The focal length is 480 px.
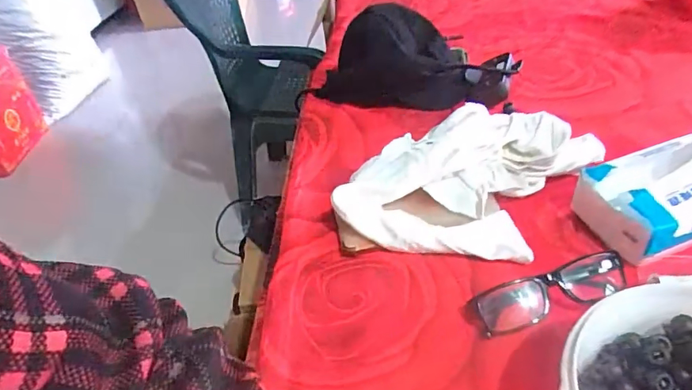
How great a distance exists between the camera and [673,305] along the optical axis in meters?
0.31

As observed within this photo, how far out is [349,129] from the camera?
0.63 metres

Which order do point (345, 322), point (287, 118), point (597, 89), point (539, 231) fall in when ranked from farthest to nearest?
1. point (287, 118)
2. point (597, 89)
3. point (539, 231)
4. point (345, 322)

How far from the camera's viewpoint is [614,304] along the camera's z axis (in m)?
0.30

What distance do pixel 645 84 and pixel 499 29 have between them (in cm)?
27.7

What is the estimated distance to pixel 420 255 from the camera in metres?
0.44

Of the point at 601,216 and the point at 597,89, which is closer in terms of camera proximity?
the point at 601,216

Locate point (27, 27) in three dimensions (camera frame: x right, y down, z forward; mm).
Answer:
(-1085, -572, 1689)

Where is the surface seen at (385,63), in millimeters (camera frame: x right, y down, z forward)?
(56, -182, 658)

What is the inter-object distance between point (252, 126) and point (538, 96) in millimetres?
596

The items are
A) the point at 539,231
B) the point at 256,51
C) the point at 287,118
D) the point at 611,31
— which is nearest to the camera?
the point at 539,231

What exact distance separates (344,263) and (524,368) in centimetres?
17.8

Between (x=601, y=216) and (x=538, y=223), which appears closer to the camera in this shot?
(x=601, y=216)

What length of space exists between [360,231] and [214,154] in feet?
5.25

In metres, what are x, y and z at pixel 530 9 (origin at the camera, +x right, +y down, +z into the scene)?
(0.349, -0.351, 0.881)

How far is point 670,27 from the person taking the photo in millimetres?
765

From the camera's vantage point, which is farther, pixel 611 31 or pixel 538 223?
pixel 611 31

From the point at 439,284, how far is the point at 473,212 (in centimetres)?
9.5

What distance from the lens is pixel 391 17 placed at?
0.66 metres

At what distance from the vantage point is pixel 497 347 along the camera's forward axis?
365 mm

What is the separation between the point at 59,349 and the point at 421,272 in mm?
289

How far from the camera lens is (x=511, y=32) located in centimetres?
81.1

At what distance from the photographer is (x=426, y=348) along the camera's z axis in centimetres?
36.9
